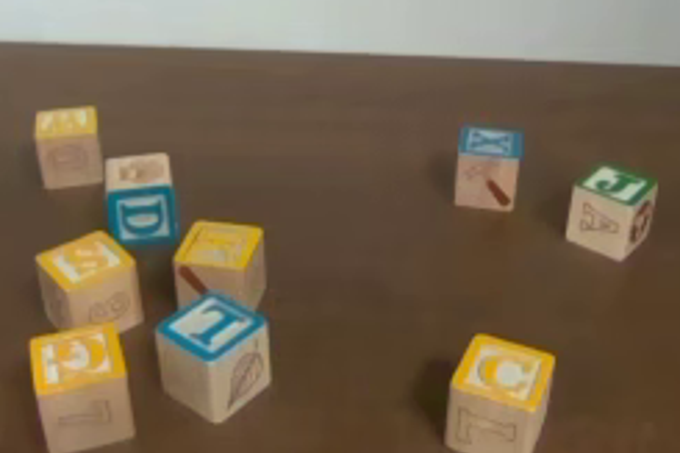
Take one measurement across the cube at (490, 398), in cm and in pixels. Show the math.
Actual size ≈ 3.3 cm
Opposite edges: (450, 387), (546, 415)
Size in the image = √((546 − 450)² + (415 − 387)²) = 100 px
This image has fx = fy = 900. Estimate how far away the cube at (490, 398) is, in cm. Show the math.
Distance from the camera = focal length × actual size / size in the image = 900 × 3.3 / 100 = 29.7 cm
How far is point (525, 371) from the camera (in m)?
0.311
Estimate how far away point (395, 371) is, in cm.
35.4
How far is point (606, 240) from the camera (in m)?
0.423
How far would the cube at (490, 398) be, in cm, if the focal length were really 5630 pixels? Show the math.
Distance from the camera = focal length × actual size / size in the image = 5630 × 3.3 / 100 = 185.8 cm
